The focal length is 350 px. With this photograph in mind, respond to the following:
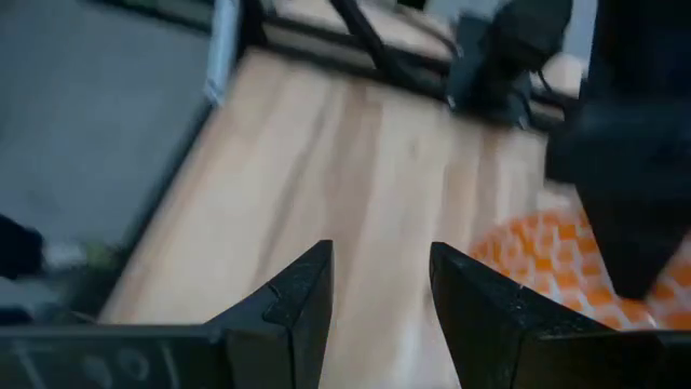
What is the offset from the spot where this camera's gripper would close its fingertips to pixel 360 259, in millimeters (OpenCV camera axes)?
(1, 56, 306)

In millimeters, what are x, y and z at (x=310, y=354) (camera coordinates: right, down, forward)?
(-8, 34, 74)

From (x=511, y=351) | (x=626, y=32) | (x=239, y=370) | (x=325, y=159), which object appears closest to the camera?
(x=239, y=370)

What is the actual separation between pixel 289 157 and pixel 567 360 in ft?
1.429

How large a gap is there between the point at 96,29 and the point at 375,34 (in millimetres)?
413

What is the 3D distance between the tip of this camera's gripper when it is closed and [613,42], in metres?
0.142

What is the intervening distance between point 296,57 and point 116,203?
31.7 cm

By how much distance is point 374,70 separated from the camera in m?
0.525

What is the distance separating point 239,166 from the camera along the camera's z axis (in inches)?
17.64

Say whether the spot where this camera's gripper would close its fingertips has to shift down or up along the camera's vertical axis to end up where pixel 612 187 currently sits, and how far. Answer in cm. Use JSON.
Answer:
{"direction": "up", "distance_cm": 2.1}

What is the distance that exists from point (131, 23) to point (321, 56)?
0.292m

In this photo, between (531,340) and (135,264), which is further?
(135,264)

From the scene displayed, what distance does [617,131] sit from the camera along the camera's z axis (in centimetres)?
10.0

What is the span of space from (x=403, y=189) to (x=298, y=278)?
0.392 m

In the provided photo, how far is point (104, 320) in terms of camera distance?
357mm

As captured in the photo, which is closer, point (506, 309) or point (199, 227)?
point (506, 309)

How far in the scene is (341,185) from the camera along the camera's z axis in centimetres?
45.3

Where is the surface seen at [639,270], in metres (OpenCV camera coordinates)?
(0.139, 0.036, 0.168)

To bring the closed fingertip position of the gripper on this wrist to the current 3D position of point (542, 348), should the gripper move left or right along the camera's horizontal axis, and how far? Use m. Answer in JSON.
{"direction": "right", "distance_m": 0.018}

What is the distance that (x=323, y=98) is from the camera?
508 mm

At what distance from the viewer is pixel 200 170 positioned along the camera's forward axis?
0.440 metres

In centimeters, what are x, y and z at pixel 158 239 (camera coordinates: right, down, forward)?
(-21.8, 4.9, 39.7)

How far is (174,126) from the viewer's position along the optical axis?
46.2 centimetres

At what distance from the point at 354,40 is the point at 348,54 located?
0.024 meters

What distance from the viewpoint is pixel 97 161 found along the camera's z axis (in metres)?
0.429

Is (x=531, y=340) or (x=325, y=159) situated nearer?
(x=531, y=340)

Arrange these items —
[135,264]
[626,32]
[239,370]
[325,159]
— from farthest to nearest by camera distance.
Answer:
[325,159] → [135,264] → [626,32] → [239,370]
